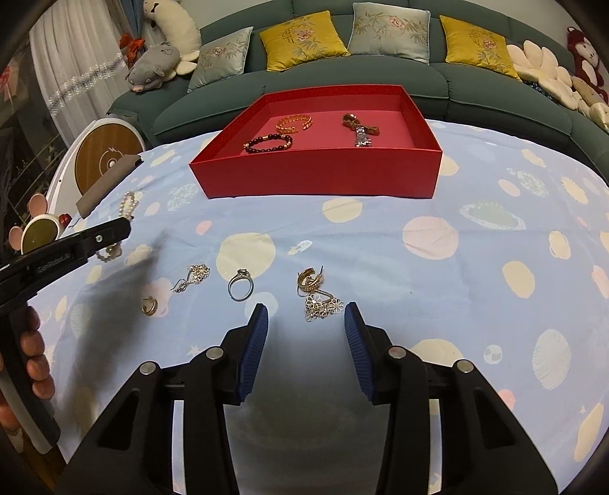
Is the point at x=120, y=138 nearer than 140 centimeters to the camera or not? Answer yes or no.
Yes.
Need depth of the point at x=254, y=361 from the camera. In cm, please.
Roughly 8.8 centimeters.
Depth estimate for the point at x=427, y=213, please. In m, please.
Roughly 0.179 meters.
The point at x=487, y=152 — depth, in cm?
Roughly 22.2 centimeters.
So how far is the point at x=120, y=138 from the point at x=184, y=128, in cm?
Roughly 37.5 centimeters.
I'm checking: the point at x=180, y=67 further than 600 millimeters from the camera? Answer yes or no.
Yes.
